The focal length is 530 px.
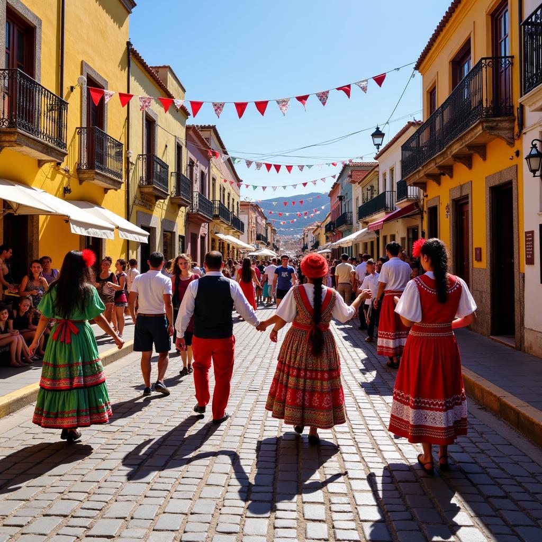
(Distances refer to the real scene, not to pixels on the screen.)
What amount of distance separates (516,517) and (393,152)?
2420 centimetres

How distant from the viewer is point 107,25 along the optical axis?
14.7m

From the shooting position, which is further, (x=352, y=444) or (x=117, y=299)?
(x=117, y=299)

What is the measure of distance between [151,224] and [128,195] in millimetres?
2729

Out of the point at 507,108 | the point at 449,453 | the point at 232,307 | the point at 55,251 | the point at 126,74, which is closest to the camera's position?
the point at 449,453

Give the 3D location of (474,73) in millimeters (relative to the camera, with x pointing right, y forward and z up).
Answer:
(4124, 10703, 4006)

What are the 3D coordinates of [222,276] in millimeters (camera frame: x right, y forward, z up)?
(-511, 5516, -58)

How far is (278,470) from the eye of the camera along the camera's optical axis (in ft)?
13.4

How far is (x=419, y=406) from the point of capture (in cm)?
409

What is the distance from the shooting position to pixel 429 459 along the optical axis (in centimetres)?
405

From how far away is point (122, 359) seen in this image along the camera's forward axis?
9.21m

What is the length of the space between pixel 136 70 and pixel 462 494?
16.9m

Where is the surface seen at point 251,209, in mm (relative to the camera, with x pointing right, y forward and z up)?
(-2407, 64062, 7478)

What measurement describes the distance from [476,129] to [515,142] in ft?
2.65

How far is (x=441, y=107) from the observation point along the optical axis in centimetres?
1283

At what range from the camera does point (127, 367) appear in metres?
8.52

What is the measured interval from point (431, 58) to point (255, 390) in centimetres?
1274

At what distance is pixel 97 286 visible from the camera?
406 inches

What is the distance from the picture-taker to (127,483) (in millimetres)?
3816

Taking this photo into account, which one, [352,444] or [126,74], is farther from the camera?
[126,74]

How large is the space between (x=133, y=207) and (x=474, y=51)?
35.4ft

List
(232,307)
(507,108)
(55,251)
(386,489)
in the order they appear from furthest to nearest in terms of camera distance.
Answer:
(55,251)
(507,108)
(232,307)
(386,489)

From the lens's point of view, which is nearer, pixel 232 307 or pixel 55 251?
pixel 232 307
